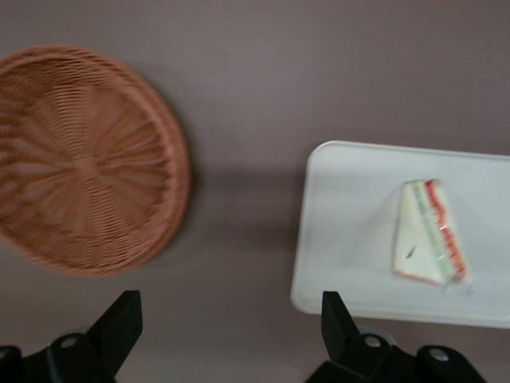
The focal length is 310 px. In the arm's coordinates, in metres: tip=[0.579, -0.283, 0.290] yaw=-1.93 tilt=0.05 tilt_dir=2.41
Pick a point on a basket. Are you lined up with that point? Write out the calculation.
Basket: pixel (96, 171)
Going straight down, the gripper lands at: (251, 189)
Gap right in the image ≈ -0.216 m
Gap up in the image ≈ 0.030 m
Image right, in the arm's axes = (cos(yaw), sin(yaw)) = (cos(-1.93), sin(-1.93)) = (-0.352, -0.936)
Image up, in the arm's axes = (-sin(yaw), cos(yaw)) = (0.936, -0.352)
Move = gap right * image right + gap up * image up = -0.216 * (-0.352, -0.936) + 0.030 * (0.936, -0.352) = (0.104, 0.192) m
New position = tip + move = (0.579, -0.283) + (0.104, 0.192) = (0.683, -0.091) m
Length of the move = sqrt(0.104^2 + 0.192^2) = 0.218 m
Lined up (within 0.02 m)? 0.218 >= 0.02, so no
